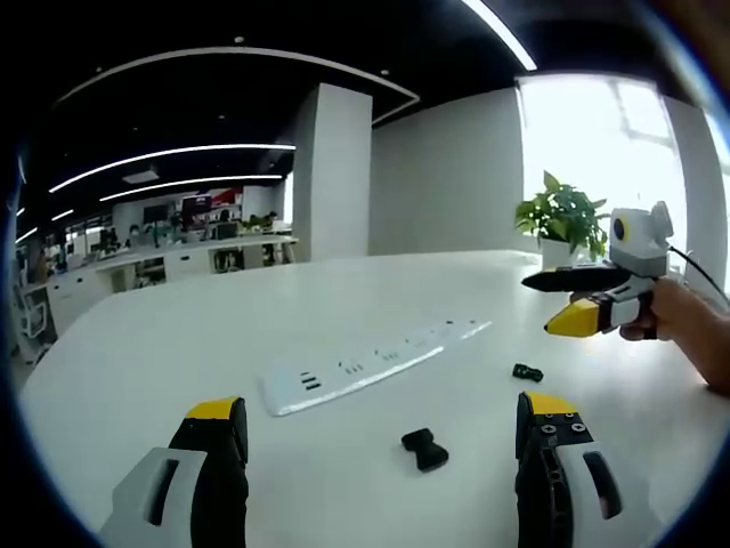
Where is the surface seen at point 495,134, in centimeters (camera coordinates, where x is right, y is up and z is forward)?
(123.1, 156.2, 189.1)

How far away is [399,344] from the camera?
10.33 inches

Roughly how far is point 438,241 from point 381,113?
6.556 ft

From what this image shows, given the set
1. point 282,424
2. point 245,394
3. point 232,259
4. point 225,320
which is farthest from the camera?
point 232,259

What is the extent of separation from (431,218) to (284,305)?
8.574 ft

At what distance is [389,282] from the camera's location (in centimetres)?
51.6

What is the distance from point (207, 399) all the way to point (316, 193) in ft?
7.941

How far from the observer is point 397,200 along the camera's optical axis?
307.8 centimetres

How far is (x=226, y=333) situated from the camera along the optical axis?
0.255 metres

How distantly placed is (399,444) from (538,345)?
226mm

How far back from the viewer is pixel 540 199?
658 millimetres

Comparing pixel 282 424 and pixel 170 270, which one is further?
pixel 170 270

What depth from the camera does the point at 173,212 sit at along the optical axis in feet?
10.803

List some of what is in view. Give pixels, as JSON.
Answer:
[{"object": "white table", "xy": [137, 354]}]

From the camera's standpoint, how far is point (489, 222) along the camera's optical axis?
2.165 m

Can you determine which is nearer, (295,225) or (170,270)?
(170,270)

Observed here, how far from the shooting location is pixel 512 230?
1.990 metres

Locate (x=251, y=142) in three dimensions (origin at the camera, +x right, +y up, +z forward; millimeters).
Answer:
(-2277, 2640, 3413)
